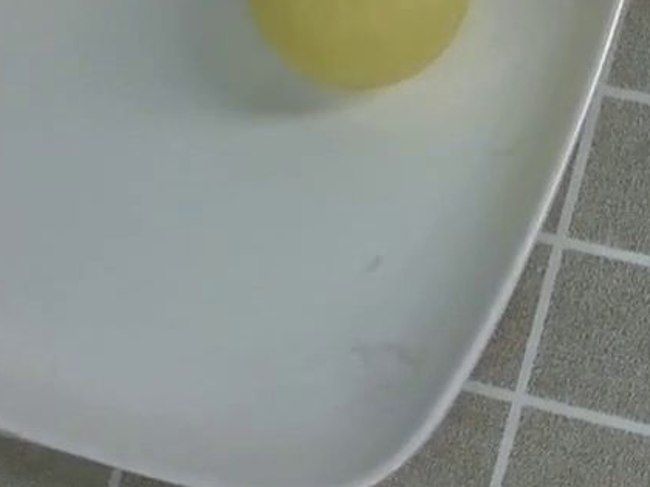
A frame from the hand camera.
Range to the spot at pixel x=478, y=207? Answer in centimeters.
Roughly 34.7 centimeters from the viewpoint.
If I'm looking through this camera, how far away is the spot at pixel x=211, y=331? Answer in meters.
The spot at pixel x=211, y=331 sits about 0.367 meters away.
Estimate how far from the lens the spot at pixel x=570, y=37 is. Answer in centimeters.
That's 34.5 centimeters.
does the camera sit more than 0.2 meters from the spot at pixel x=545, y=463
Yep
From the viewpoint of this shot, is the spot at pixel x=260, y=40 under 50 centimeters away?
Yep
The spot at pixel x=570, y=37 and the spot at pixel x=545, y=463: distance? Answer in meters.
My estimate is 0.105 meters.
